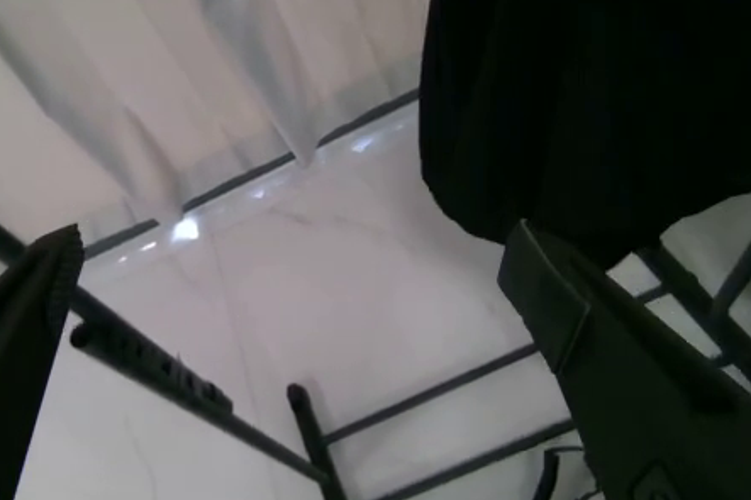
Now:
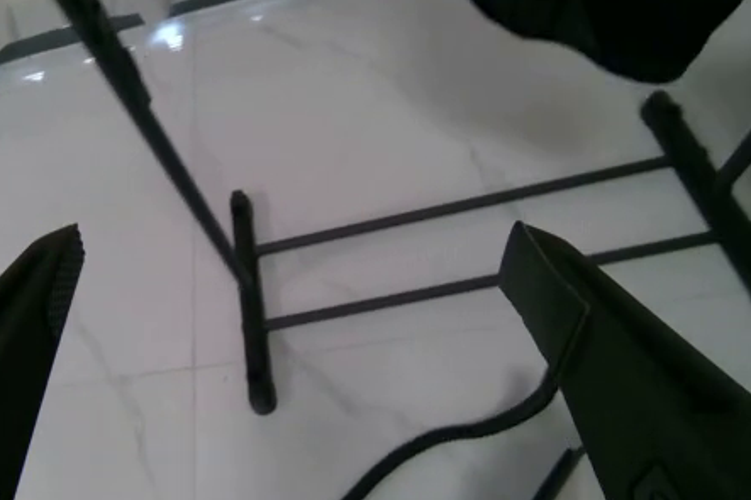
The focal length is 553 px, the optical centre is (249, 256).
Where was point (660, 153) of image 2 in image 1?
[658, 282]
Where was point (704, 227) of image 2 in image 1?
[717, 351]
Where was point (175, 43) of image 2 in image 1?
[193, 236]
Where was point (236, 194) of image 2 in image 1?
[291, 388]
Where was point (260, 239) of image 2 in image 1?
[324, 429]
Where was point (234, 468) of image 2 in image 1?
out of view
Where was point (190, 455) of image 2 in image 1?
out of view
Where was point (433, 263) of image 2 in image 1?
[485, 425]
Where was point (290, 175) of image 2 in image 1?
[333, 356]
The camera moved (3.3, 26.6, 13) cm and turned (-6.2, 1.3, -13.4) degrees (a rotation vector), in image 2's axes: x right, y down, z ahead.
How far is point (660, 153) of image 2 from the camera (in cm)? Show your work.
Match in image 1: (658, 282)
Lens distortion: small
Corrected for the turn = (658, 282) rotated by (6.2, -1.3, 13.4) degrees = (626, 313)
Disparity in y = 313 − 153 = 160 px
Pixels from centre = 313 − 256 = 57 px
Depth = (focal length × move down − pixels from centre × move ahead) / disparity = (553 × 26.6 − 57 × 13) / 160 = (14709.8 − 741) / 160 = 13968.8 / 160 = 87.3 cm
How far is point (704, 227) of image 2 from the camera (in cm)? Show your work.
Match in image 1: (717, 351)
Lens distortion: small
Corrected for the turn = (717, 351) rotated by (6.2, -1.3, 13.4) degrees = (660, 389)
Disparity in y = 389 − 227 = 162 px
Pixels from centre = 389 − 256 = 133 px
Depth = (focal length × move down − pixels from centre × move ahead) / disparity = (553 × 26.6 − 133 × 13) / 162 = (14709.8 − 1729) / 162 = 12980.8 / 162 = 80.1 cm
